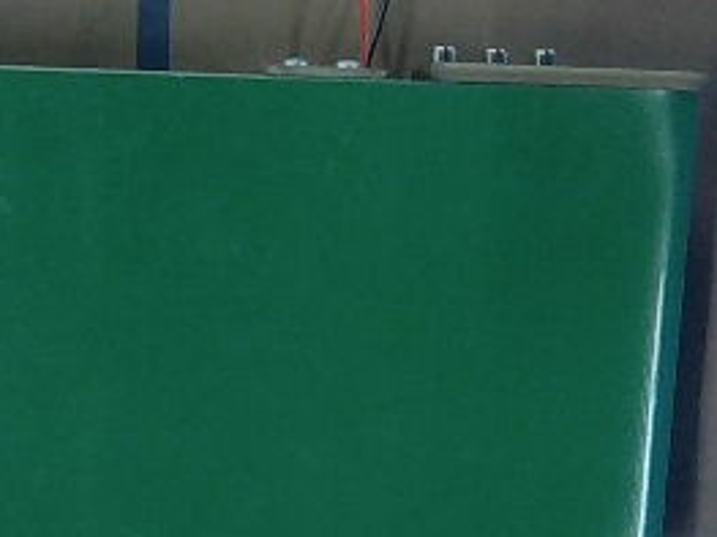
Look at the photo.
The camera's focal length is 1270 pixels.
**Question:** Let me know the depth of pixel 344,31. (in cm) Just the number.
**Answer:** 41.8

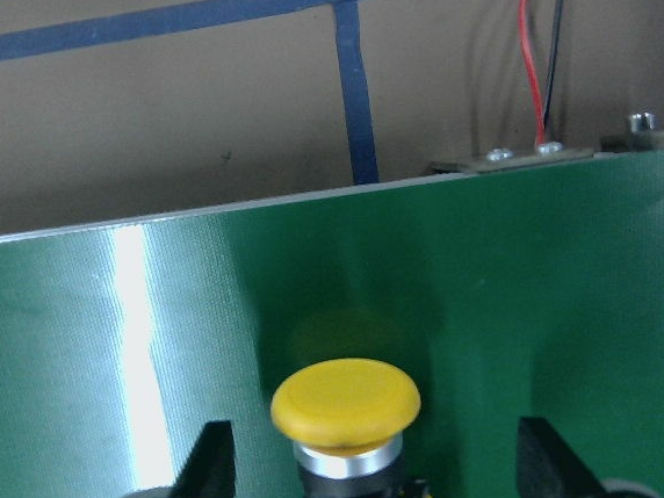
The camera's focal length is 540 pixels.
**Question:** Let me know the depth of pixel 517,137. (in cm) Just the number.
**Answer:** 21.7

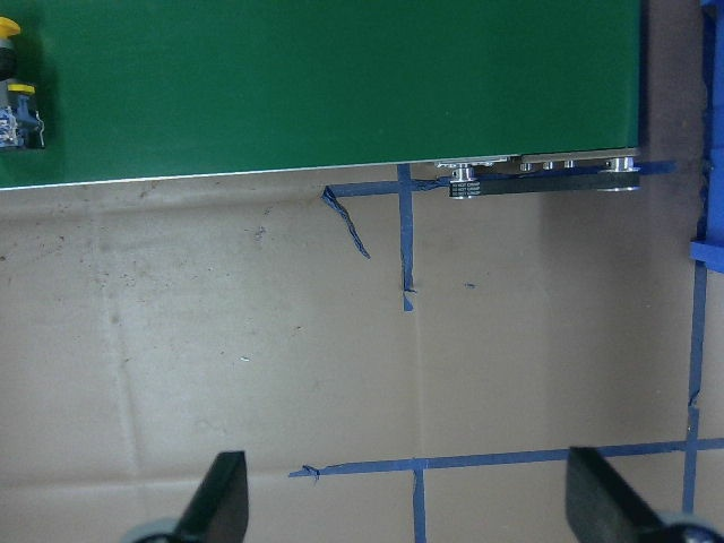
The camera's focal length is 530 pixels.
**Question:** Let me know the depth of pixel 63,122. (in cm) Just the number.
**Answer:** 34.3

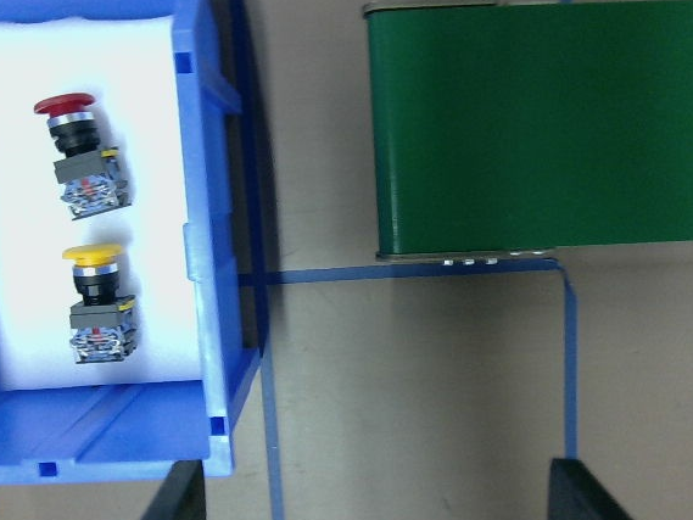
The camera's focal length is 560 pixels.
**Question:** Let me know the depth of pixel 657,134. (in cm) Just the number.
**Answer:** 36.2

